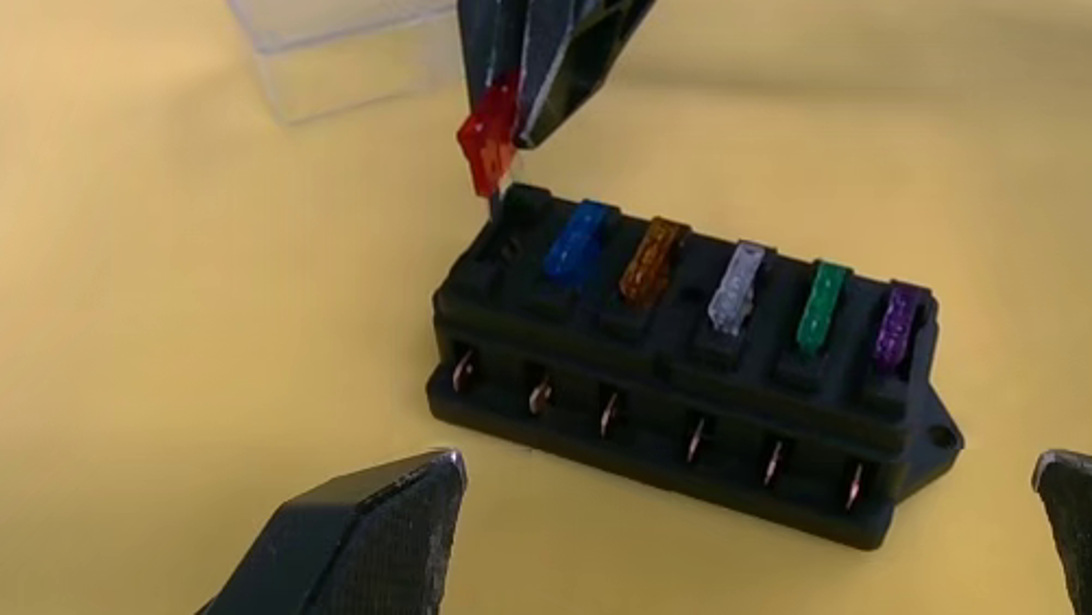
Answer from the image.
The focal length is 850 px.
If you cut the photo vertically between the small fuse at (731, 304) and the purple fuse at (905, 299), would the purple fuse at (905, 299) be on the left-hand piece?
no
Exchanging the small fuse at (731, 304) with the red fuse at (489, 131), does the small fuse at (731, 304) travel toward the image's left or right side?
left
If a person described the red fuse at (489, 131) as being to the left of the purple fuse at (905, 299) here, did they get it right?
yes
